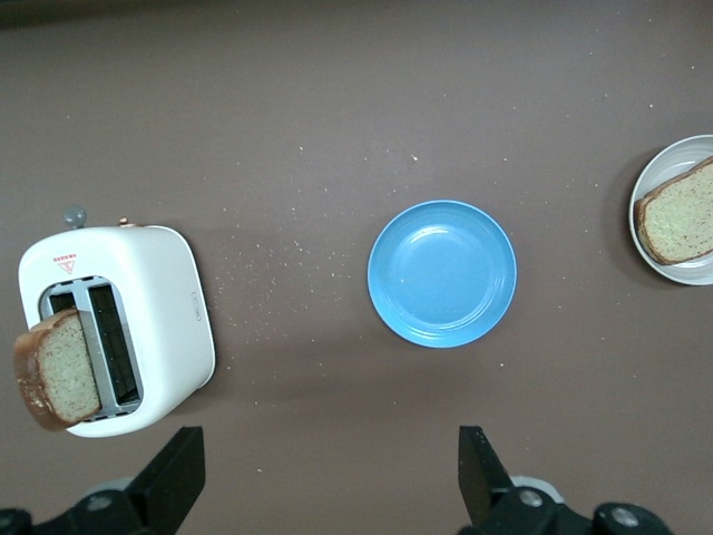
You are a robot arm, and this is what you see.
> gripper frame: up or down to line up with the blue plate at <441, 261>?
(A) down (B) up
(B)
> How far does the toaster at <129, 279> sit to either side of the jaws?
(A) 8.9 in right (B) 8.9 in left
(B)
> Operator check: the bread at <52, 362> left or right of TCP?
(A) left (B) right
(A)
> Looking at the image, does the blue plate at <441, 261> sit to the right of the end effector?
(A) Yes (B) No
(A)
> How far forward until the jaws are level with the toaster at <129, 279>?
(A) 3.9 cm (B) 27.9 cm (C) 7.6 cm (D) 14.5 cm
(B)
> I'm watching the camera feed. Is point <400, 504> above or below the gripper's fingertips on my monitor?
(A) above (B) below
(B)
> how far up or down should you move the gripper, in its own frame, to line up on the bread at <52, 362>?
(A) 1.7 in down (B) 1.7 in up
(A)
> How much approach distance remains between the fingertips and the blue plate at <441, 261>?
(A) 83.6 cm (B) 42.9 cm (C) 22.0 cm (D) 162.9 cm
(B)
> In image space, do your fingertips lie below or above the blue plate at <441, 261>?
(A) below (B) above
(A)
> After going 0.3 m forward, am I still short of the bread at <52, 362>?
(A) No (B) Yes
(A)
